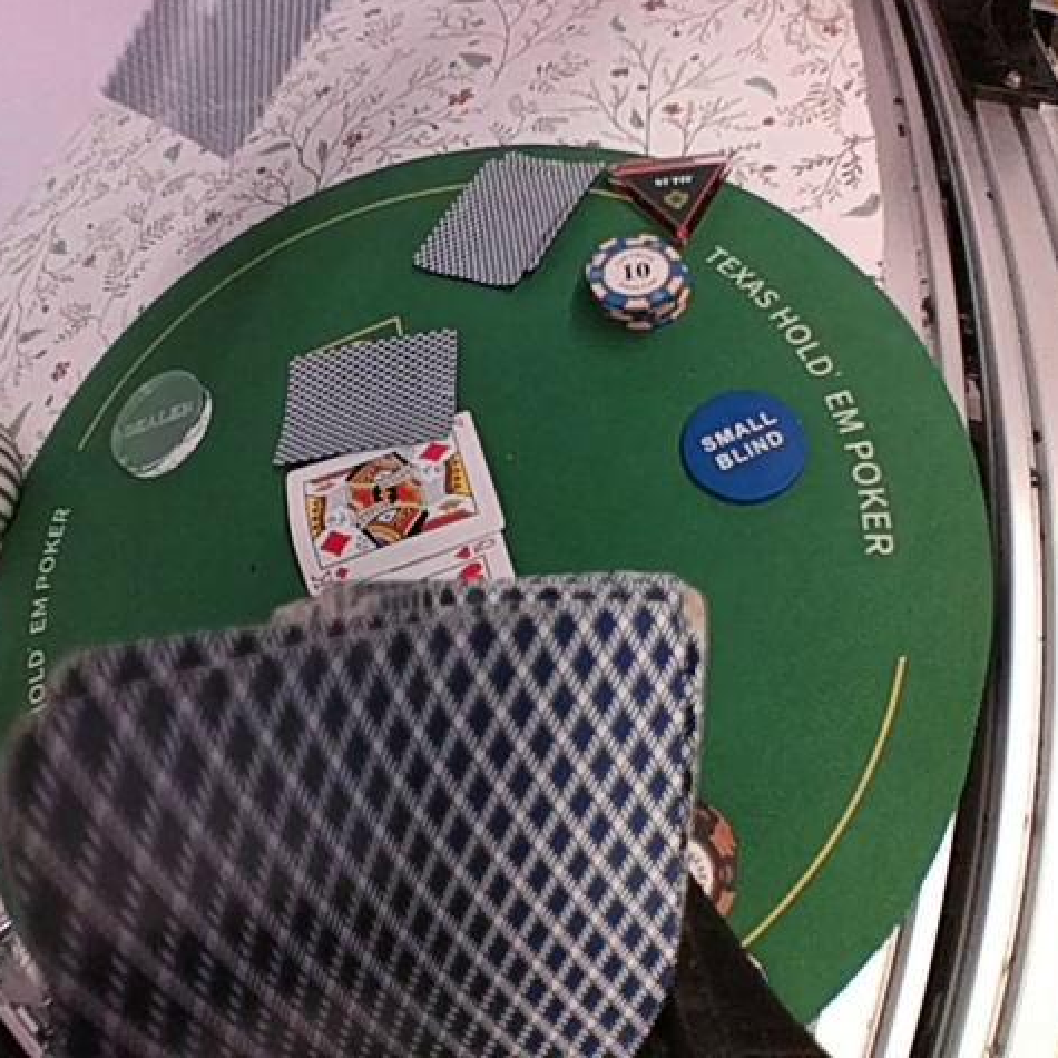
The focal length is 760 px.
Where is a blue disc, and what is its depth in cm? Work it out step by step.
Pixel: (745, 444)
Endpoints: (682, 447), (807, 447)
Apparent size = 807 - 682 = 125 px
True size ~ 4.8 cm
Distance from the camera = focal length * true size / apparent size = 760 * 4.8 / 125 = 29.2 cm
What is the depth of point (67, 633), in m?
0.324
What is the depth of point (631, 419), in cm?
29.9
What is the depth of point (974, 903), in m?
0.195
